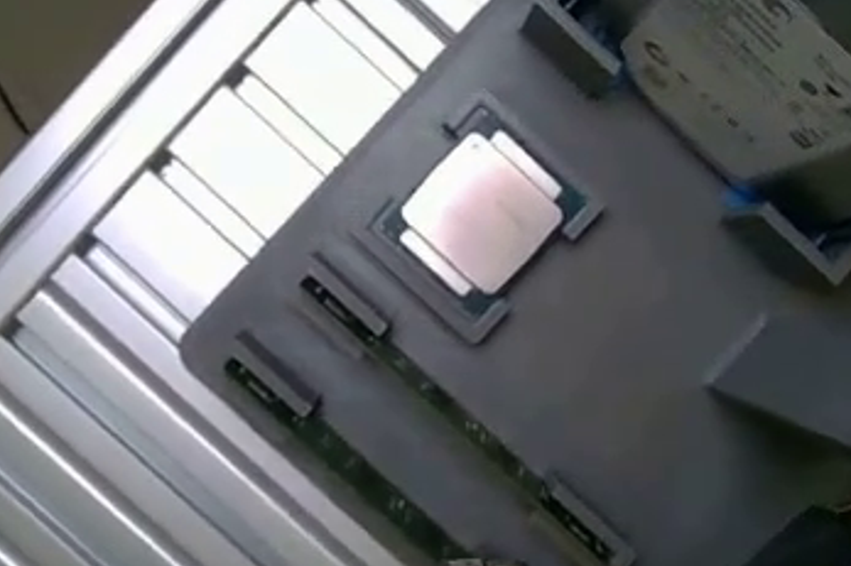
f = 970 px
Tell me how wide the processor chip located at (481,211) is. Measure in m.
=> The processor chip located at (481,211): about 0.049 meters.
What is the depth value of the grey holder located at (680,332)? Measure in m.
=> 0.328 meters.
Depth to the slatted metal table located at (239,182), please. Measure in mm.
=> It's about 335 millimeters away.
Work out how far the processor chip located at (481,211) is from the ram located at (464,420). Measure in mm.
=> Estimated: 71 millimeters.
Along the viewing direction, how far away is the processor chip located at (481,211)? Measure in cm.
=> Depth: 31.4 centimeters.
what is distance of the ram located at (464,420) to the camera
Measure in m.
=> It's roughly 0.328 meters from the lens.
